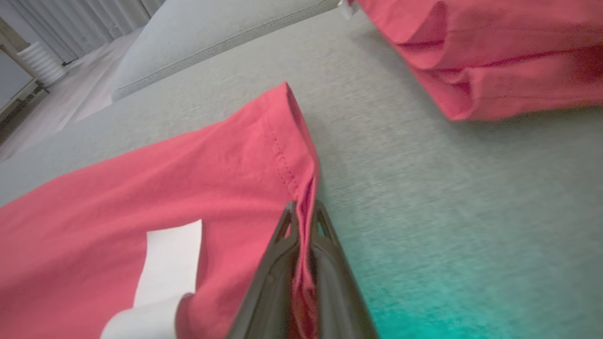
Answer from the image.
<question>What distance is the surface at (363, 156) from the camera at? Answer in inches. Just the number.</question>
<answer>4.7</answer>
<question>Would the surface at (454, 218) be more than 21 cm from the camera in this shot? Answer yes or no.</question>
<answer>No.</answer>
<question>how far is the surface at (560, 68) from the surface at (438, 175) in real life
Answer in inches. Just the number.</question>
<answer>2.5</answer>
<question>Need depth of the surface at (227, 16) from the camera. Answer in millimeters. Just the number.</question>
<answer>491</answer>
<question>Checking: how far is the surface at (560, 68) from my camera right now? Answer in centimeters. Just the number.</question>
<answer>9.3</answer>
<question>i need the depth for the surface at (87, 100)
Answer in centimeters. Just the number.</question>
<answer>166.6</answer>
